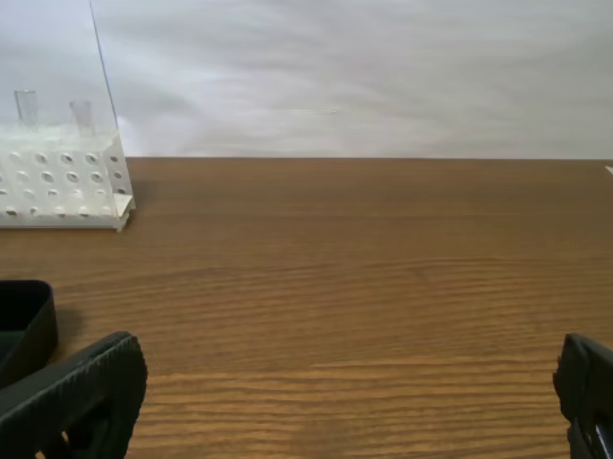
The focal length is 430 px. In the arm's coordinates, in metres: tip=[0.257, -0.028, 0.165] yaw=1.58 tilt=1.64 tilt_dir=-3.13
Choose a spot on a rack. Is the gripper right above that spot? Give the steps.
Rack: pixel (29, 183)
Where the gripper would land: below the picture
Offset right in the picture ≈ -0.317 m
Offset up in the picture ≈ 0.277 m
Picture right, in the arm's axes = (cos(yaw), sin(yaw)) = (cos(1.58), sin(1.58)) = (-0.009, 1.000)
Picture up, in the arm's axes = (-sin(yaw), cos(yaw)) = (-1.000, -0.009)
Move = offset right * picture right + offset up * picture up = -0.317 * (-0.009, 1.000) + 0.277 * (-1.000, -0.009) = (-0.274, -0.319) m
Goal = tip + move = (0.257, -0.028) + (-0.274, -0.319) = (-0.017, -0.347) m
Distance to move = sqrt((-0.274)^2 + (-0.319)^2) = 0.421 m
Lined up (within 0.02 m)? 0.421 >= 0.02, so no
